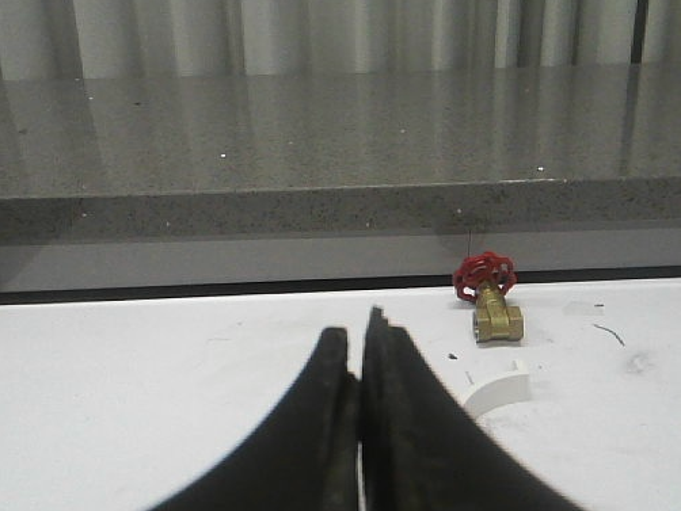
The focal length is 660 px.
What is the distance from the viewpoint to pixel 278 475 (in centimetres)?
7.4

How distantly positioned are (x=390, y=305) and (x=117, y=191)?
248 millimetres

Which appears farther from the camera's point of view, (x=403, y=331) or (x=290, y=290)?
(x=290, y=290)

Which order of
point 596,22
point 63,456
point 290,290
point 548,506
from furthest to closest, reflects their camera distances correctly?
point 596,22 → point 290,290 → point 63,456 → point 548,506

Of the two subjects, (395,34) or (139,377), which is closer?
(139,377)

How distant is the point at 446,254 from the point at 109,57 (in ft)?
2.56

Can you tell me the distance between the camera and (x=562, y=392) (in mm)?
441

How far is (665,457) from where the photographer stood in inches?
15.03

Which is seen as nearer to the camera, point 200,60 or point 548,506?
point 548,506

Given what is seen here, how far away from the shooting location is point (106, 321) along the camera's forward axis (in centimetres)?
55.7

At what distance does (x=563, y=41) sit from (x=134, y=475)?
1017mm

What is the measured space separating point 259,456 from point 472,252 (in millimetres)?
523

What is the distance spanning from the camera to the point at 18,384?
0.48 metres

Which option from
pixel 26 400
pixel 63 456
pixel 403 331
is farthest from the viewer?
pixel 26 400

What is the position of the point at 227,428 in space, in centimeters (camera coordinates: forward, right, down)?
(42.5, -7.0, 10.8)

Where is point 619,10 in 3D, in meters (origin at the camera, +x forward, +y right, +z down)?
(1.100, 0.473, -0.417)

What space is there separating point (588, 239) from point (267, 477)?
554 millimetres

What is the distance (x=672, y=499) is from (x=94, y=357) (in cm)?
39.3

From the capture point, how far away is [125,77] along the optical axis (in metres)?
1.13

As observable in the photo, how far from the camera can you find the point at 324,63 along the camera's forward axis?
119.4 centimetres

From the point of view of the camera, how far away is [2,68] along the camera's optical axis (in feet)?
3.66

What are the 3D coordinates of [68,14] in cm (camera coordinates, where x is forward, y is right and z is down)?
(110.2, -44.6, -39.7)

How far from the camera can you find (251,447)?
0.08m
